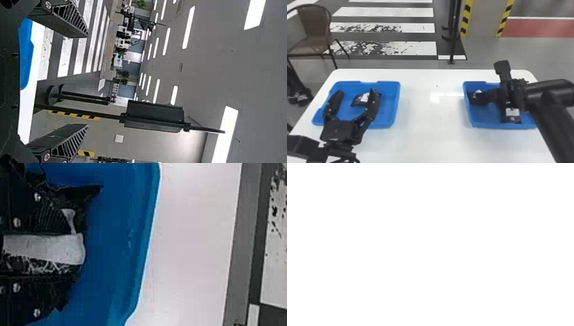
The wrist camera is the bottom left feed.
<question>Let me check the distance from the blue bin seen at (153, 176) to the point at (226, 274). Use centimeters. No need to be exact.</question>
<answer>19cm</answer>
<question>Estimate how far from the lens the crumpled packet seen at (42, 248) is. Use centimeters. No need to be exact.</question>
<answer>17cm</answer>
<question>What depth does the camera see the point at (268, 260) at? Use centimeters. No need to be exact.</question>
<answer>162cm</answer>
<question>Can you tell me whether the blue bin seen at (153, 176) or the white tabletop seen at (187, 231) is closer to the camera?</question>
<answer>the blue bin</answer>
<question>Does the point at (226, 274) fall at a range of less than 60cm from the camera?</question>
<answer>yes</answer>
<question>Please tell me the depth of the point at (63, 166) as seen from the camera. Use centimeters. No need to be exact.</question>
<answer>21cm</answer>
